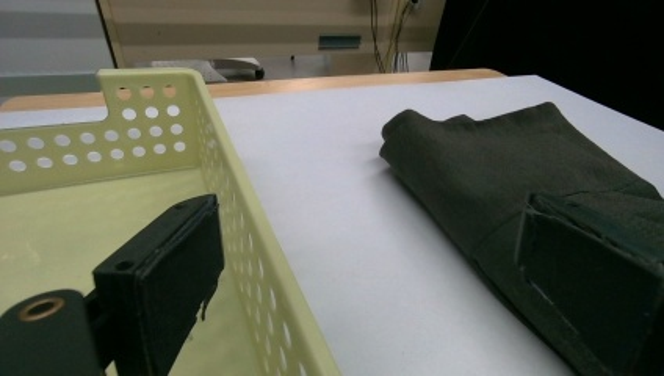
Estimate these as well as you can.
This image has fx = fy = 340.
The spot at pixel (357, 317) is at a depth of 8 in.
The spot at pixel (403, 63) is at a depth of 71 in.
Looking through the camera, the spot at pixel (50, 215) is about 9 in away.
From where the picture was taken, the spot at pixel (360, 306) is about 8 in away.
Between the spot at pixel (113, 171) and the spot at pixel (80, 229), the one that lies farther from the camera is the spot at pixel (113, 171).
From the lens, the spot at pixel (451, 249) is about 10 in away.
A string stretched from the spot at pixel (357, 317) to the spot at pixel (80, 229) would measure 8 in.
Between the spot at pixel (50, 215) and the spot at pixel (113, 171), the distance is 2 in.
